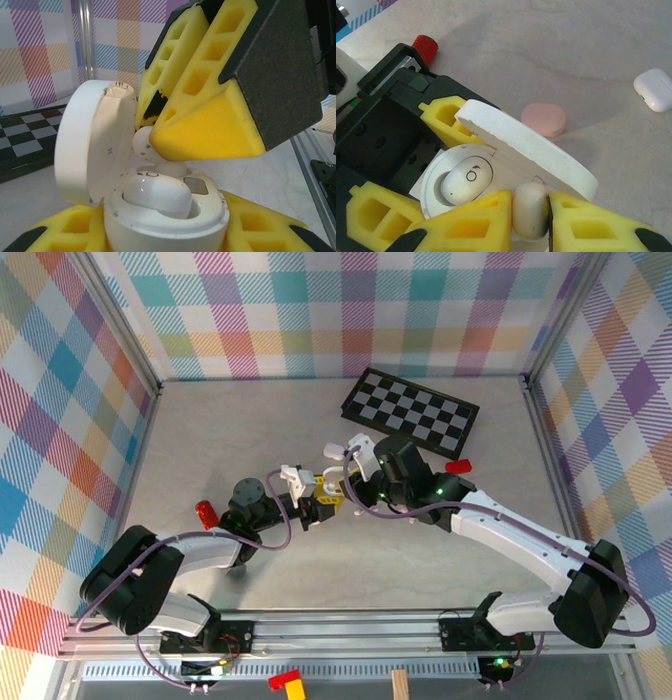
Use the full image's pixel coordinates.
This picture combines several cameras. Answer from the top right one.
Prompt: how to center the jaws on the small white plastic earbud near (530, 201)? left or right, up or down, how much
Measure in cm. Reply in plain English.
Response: Correction is 0.0 cm to the left and 0.9 cm up.

